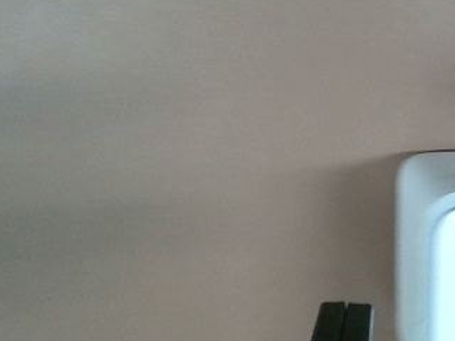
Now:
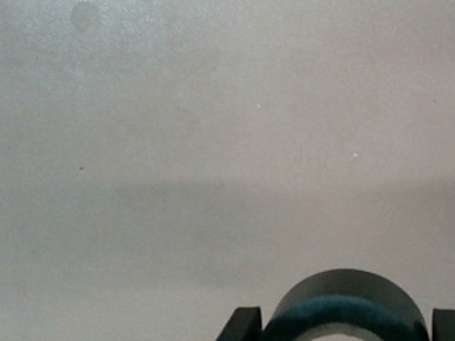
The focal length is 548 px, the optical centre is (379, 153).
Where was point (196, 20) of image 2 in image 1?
out of view
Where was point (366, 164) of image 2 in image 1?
[22, 70]
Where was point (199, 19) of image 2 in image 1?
out of view
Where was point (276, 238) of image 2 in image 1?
out of view
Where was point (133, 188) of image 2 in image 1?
out of view
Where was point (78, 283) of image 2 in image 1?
out of view
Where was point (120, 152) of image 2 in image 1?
out of view
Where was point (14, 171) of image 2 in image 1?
out of view
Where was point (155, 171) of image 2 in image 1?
out of view
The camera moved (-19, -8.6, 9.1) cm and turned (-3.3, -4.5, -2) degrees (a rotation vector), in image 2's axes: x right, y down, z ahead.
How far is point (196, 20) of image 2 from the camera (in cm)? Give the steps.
Same point in image 1: out of view, so can't triangulate
Estimated depth ≈ 24.5 cm
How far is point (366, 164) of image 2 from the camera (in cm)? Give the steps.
Same point in image 1: (22, 70)
Lens distortion: small
Corrected for the turn = (22, 70) rotated by (3.3, 4.5, 2) degrees = (81, 31)
Shift in x = 81 - 366 = -285 px
Pixels from centre = 81 - 379 = -298 px
Depth = (focal length * move right - pixels from centre * move ahead) / shift = (548 * (-19) - (-298) * 9.1) / (-285) = (-10412 - (-2711.8)) / (-285) = -7700.2 / (-285) = 27.0 cm
